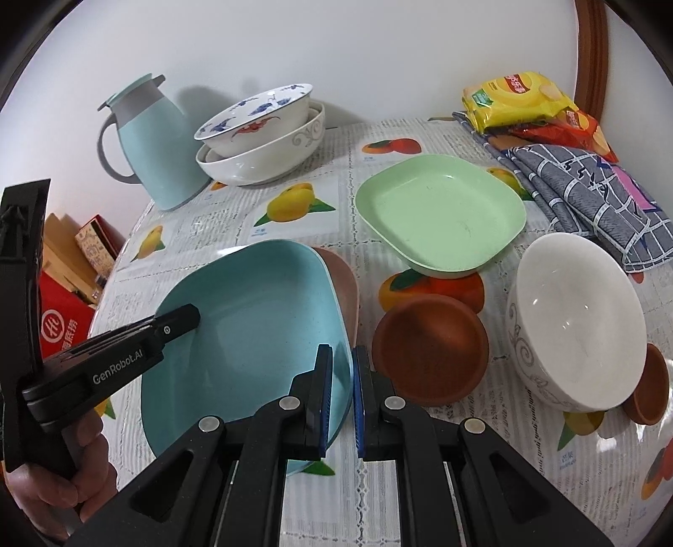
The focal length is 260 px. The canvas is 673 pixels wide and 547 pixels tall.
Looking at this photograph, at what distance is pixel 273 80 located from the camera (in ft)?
1.074

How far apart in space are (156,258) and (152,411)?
0.830 feet

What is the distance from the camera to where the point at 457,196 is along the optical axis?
0.809 feet

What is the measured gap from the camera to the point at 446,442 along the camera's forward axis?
2.44 inches

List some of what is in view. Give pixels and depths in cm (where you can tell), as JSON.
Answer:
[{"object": "small brown dish", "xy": [647, 387]}, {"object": "teal plate", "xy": [253, 328], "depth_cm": 15.8}, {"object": "pink-brown plate", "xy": [343, 286]}, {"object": "checked cloth", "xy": [589, 189]}, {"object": "green plate", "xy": [442, 215], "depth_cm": 23.5}, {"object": "brown bowl", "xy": [429, 349], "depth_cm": 15.9}]

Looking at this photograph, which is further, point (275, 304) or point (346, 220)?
point (346, 220)

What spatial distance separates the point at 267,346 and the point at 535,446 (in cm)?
19.4

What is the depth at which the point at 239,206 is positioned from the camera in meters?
0.306

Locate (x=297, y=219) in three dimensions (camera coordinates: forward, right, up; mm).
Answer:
(263, -47, 71)

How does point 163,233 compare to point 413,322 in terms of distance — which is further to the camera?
point 163,233

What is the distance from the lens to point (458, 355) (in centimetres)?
14.8

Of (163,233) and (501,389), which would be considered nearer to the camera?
(501,389)

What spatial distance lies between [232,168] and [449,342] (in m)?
0.291

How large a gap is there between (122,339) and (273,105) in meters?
0.414

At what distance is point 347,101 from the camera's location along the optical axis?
37.2cm

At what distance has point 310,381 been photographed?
88 mm

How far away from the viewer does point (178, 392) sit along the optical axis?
14.0cm

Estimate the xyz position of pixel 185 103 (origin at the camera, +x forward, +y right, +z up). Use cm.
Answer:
(32.5, -29.1, 34.1)
